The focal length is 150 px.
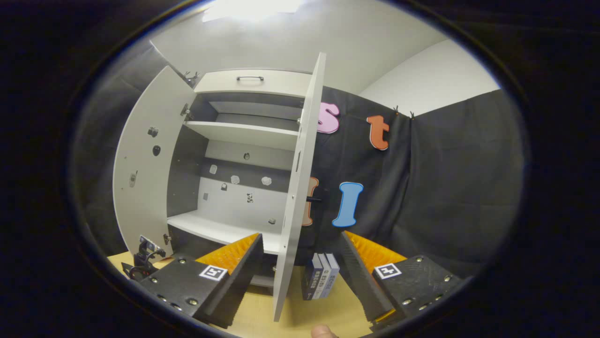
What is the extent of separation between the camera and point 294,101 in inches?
19.90

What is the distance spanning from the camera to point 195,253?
491 mm

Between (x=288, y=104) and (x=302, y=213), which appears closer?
(x=302, y=213)

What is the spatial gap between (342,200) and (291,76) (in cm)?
74.5

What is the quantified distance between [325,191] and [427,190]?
0.65 meters

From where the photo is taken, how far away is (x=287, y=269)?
199 mm

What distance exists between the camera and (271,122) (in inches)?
27.94

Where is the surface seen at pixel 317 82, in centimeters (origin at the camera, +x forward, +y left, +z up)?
(22.5, -3.0, 18.2)

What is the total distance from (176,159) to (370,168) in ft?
3.24

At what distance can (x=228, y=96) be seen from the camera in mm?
470

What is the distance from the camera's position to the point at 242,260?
89 mm

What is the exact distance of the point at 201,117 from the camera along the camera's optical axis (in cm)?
52.6

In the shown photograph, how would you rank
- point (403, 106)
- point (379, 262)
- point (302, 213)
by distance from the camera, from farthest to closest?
1. point (403, 106)
2. point (302, 213)
3. point (379, 262)

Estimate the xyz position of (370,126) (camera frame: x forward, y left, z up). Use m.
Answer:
(0.839, -0.445, 0.327)

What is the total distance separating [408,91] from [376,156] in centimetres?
97.6

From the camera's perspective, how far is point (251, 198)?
2.331 feet

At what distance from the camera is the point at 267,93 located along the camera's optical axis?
0.46 m

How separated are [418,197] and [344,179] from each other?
20.39 inches

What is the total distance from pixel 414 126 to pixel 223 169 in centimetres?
128.7

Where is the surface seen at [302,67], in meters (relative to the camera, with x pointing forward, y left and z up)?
(1.441, -0.023, 1.477)

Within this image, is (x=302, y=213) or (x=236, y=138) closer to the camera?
(x=302, y=213)

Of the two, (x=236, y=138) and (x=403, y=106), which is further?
(x=403, y=106)

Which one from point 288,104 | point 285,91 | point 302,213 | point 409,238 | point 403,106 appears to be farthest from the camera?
point 403,106
